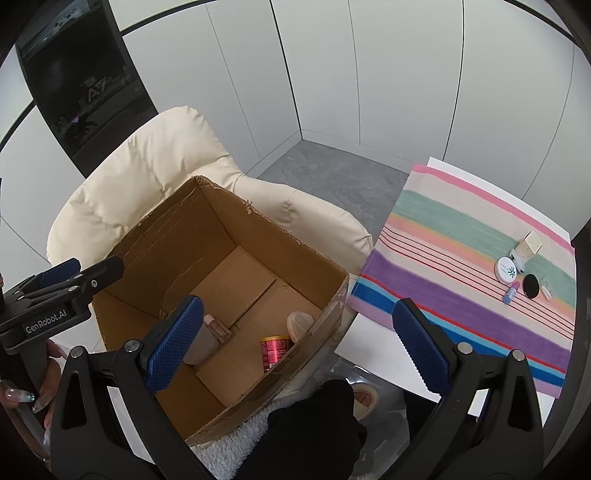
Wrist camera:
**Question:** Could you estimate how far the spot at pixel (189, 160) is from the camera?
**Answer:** ~44.7 cm

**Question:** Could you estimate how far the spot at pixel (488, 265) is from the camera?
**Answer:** ~32.5 cm

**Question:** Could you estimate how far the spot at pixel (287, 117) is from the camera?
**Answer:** ~122.5 cm

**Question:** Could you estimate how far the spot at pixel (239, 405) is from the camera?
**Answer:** ~15.7 cm

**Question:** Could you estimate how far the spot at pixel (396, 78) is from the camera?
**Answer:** ~72.9 cm

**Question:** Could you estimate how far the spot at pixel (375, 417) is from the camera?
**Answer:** ~54.5 cm

